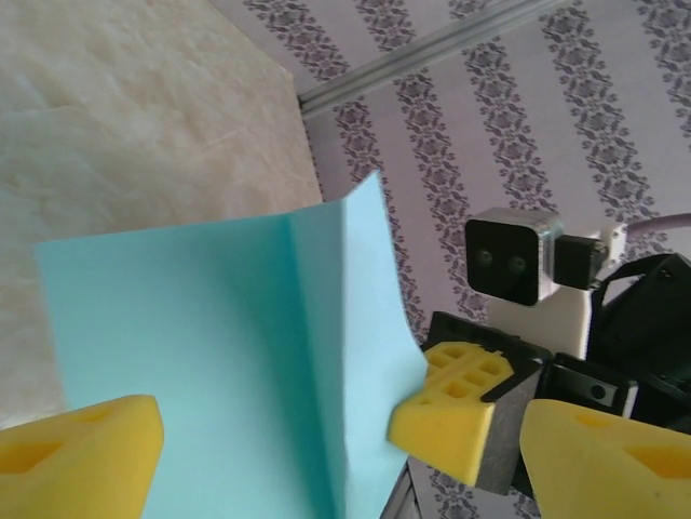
What depth would a depth sensor at the camera report for the surface at (258, 83)? Answer: about 0.651 m
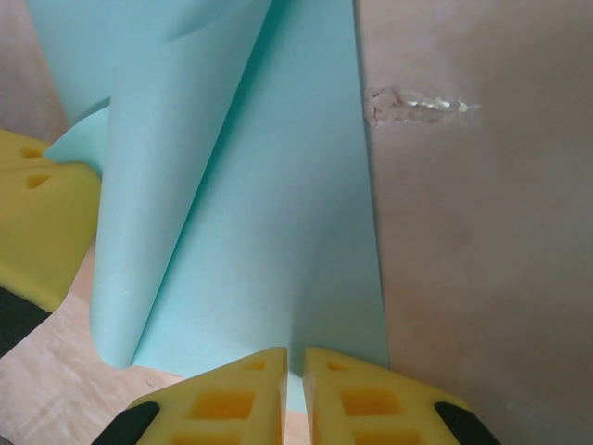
What depth would a depth sensor at the camera report for the surface at (467, 250)? Answer: about 0.064 m
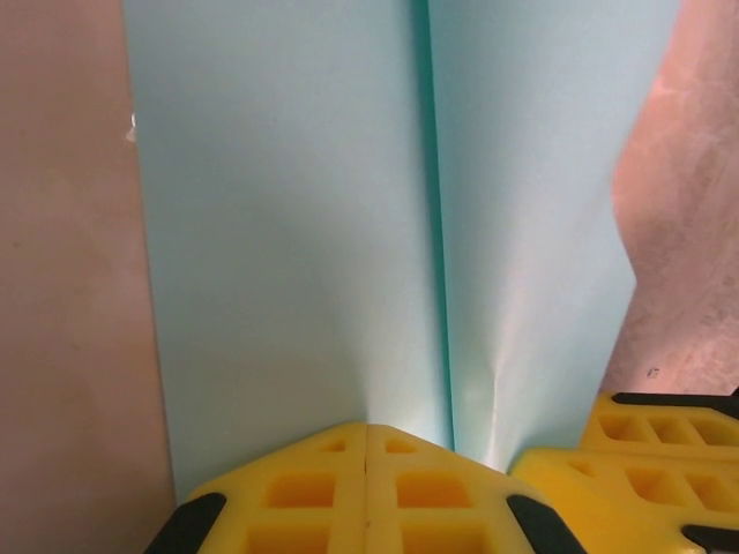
What depth would a depth sensor at the camera report for the surface at (259, 219)? Answer: about 0.062 m
